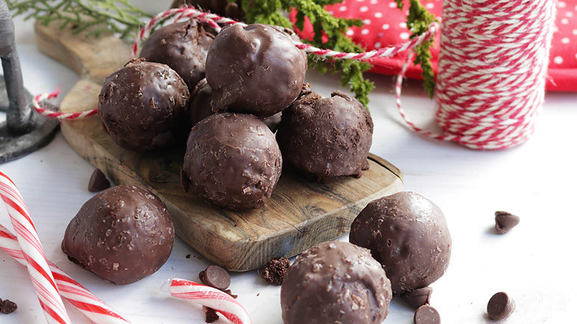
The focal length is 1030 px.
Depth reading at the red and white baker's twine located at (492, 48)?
Around 414 mm
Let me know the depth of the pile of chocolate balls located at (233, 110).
Around 380 mm
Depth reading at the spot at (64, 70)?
Around 506 mm
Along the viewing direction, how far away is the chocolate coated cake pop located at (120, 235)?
Around 357 mm
